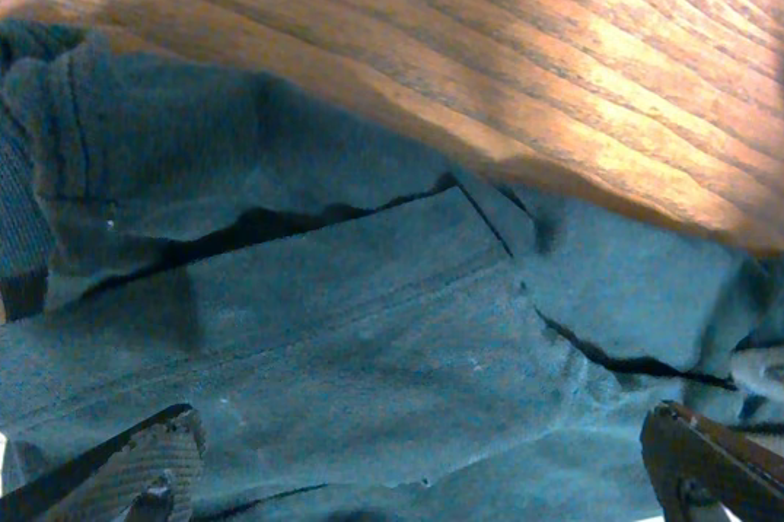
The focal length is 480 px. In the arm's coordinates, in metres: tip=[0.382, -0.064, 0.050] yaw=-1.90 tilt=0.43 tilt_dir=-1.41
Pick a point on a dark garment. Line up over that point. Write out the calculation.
Dark garment: at (386, 311)
Spot straight below the gripper: (362, 340)
Error right in the picture ≈ 0.007 m
Error up in the picture ≈ 0.009 m
Picture right, in the arm's axes = (cos(yaw), sin(yaw)) = (cos(-1.90), sin(-1.90)) = (-0.323, -0.946)
Picture up, in the arm's axes = (-sin(yaw), cos(yaw)) = (0.946, -0.323)
Move = error right * picture right + error up * picture up = 0.007 * (-0.323, -0.946) + 0.009 * (0.946, -0.323) = (0.006, -0.010) m
Target = tip + move = (0.382, -0.064) + (0.006, -0.010) = (0.388, -0.074) m
Length of the move = sqrt(0.006^2 + (-0.010)^2) = 0.012 m
Lined up before moving (within 0.02 m)? 0.012 < 0.02, so yes
